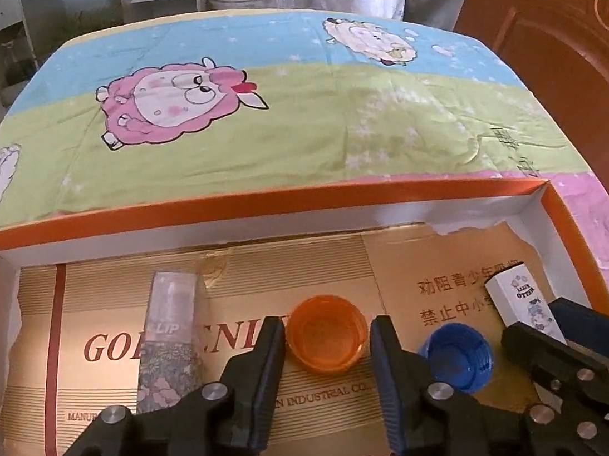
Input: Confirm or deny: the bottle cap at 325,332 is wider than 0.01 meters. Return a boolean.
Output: True
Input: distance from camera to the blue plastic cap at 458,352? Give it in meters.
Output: 0.128
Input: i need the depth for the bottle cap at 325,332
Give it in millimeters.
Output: 123
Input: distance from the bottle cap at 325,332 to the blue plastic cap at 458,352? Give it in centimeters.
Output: 5.6
